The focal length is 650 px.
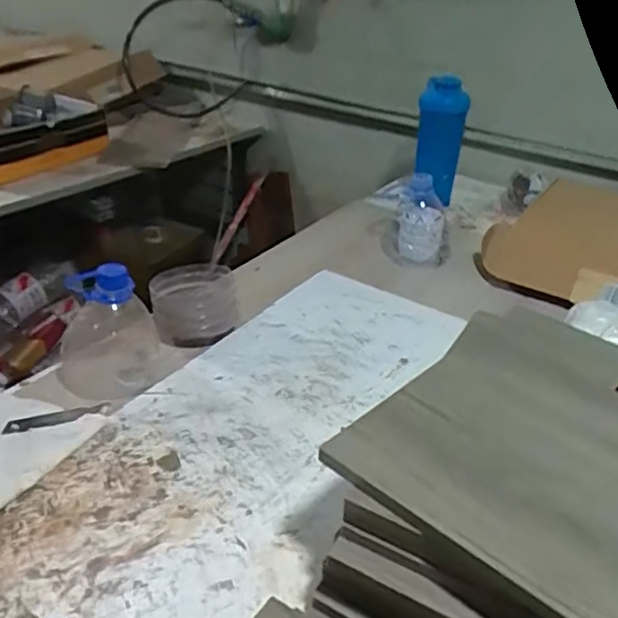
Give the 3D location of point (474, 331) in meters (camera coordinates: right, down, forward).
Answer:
(0.155, 0.021, 0.606)

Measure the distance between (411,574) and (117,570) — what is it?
0.754 feet

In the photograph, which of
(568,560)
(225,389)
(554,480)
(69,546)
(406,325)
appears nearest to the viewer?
(568,560)

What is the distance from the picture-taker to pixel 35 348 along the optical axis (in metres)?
1.41

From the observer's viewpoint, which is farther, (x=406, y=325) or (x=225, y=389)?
(x=406, y=325)

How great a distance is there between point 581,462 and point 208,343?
0.44 m

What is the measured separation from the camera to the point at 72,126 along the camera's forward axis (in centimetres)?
131.8

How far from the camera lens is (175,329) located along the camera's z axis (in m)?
0.74

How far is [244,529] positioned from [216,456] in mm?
92

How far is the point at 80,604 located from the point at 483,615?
0.28 meters

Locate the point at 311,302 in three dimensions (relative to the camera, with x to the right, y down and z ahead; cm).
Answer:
(0.3, -0.9, 85.2)

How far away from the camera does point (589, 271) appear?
0.88 metres

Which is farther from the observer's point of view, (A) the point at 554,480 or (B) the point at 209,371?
(B) the point at 209,371

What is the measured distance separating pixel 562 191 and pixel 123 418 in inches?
26.26

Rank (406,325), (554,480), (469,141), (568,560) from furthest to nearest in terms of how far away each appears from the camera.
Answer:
(469,141), (406,325), (554,480), (568,560)

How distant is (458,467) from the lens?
44.0 cm

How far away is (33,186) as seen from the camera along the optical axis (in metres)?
1.27

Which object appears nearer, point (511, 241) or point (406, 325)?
point (406, 325)

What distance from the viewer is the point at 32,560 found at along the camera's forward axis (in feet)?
1.65

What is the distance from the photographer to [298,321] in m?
0.81

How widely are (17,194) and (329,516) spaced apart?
1.01 m

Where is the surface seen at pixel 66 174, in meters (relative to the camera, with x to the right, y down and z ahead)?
(-0.500, -0.278, 1.335)

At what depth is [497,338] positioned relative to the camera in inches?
22.90
